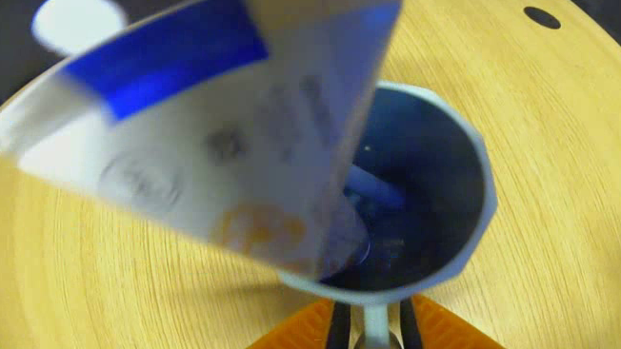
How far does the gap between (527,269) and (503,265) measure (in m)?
0.021

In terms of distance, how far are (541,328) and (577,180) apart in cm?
14.6

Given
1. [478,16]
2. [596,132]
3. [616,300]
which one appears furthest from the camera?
[478,16]

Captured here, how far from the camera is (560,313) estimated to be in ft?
0.481

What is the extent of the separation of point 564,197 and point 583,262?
0.066 m

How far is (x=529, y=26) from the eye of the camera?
260 millimetres

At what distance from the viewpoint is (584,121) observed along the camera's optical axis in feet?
0.670

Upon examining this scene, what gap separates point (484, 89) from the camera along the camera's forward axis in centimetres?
23.5

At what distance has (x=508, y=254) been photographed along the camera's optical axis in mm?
176

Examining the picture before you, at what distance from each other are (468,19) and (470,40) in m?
0.045

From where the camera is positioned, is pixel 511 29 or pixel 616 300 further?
pixel 511 29

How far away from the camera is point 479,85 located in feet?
0.781

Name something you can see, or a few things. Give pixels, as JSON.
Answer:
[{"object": "pale toothbrush handle", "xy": [375, 188]}, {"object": "pale blue cup", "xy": [474, 199]}, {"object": "white toothpaste tube", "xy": [213, 117]}]

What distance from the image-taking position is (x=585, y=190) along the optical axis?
18.0 centimetres

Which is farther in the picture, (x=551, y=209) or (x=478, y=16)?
(x=478, y=16)

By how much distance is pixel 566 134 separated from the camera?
7.99 inches

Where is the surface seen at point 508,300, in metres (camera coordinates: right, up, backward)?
(0.133, -0.101, -0.162)

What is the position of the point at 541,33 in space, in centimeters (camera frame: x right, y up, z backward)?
(26.8, 20.3, -25.4)
